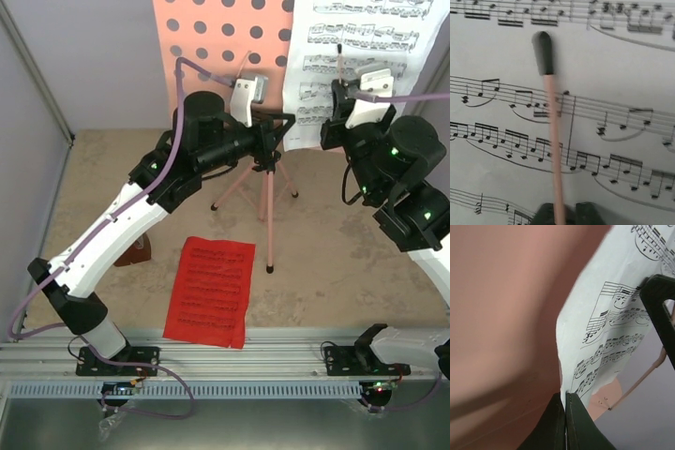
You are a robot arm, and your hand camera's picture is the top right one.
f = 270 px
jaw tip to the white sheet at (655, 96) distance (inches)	2
